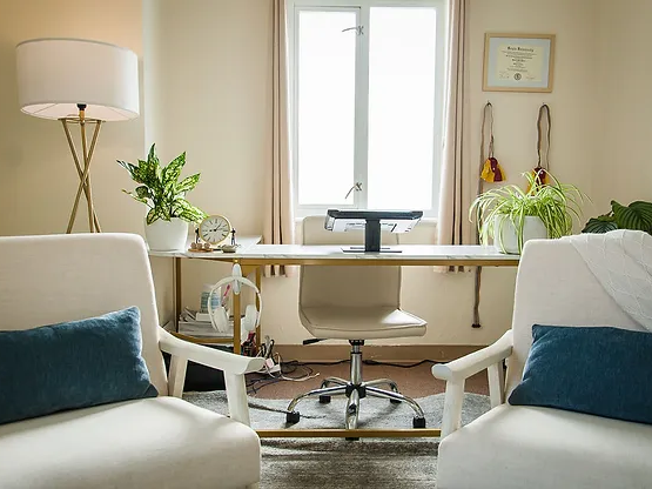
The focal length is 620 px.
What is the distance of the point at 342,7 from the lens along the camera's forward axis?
3.62 meters

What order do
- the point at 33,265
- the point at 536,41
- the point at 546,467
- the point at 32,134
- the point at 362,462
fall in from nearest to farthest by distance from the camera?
the point at 546,467 < the point at 33,265 < the point at 362,462 < the point at 32,134 < the point at 536,41

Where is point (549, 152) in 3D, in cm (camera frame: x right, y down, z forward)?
(134, -55, 366)

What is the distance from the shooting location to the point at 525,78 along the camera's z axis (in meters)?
3.61

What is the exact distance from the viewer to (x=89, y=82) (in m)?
2.45

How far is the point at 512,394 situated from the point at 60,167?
7.98ft

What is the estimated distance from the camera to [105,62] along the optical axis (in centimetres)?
248

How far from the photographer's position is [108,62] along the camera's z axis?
2.49 metres

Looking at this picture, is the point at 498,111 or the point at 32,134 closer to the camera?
the point at 32,134

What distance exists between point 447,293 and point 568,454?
7.62ft

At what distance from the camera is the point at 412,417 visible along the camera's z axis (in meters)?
2.70

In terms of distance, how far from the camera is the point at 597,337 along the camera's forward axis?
5.51 ft

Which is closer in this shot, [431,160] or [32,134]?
[32,134]

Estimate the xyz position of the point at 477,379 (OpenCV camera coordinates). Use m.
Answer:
(0.83, 0.74, 3.36)

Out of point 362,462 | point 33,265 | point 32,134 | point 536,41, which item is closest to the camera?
point 33,265

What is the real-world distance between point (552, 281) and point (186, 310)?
2146 mm

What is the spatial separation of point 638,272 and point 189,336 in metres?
2.01

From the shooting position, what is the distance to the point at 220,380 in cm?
304

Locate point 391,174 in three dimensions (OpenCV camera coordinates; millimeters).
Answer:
(401, -426, 3742)

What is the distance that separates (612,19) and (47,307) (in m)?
3.31

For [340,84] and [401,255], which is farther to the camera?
[340,84]

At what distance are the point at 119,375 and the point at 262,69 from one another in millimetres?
2368

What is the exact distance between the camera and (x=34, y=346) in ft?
5.20
